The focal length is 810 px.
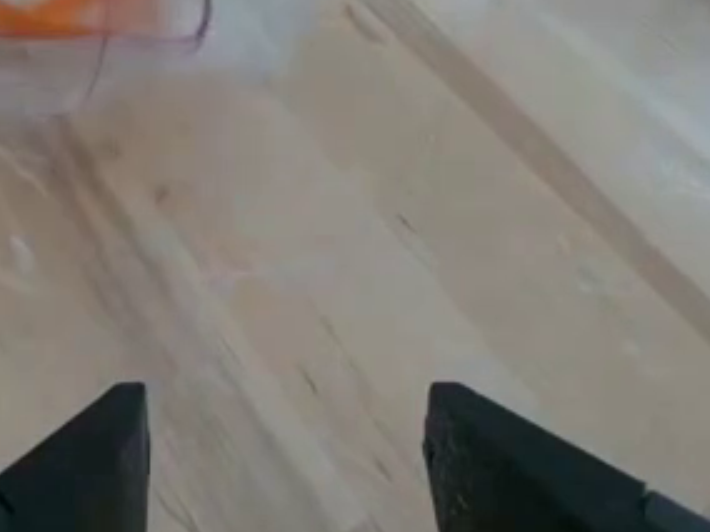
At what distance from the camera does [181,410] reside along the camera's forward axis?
0.154 metres

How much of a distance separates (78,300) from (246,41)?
0.094m

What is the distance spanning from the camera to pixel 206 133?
0.198m

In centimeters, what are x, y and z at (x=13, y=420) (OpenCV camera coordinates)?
(-6.4, 2.9, 14.5)

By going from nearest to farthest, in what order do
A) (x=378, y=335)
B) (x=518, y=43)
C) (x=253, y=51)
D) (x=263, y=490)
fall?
(x=263, y=490) < (x=378, y=335) < (x=253, y=51) < (x=518, y=43)

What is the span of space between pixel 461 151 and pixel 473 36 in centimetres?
4.7

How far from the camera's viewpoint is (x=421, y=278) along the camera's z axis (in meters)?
0.184

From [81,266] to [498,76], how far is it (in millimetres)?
127

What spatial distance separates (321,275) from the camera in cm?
17.9

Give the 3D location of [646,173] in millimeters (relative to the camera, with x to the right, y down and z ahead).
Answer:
(72, -23, 218)

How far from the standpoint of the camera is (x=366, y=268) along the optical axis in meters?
0.183

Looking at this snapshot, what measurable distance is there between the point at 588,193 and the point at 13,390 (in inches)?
5.63

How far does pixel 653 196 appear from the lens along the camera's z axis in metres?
0.214

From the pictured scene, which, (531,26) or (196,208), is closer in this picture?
(196,208)

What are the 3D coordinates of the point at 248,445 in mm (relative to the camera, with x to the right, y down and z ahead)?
(-20, 34, 153)

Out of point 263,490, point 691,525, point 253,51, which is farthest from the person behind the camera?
point 253,51

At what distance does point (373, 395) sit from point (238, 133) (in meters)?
0.076

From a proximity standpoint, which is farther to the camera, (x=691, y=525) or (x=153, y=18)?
(x=153, y=18)

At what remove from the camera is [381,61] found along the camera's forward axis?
0.741 feet

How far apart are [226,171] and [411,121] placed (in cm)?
5.2

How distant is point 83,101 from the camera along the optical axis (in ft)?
0.645

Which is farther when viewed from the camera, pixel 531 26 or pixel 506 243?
pixel 531 26

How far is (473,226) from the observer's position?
197mm
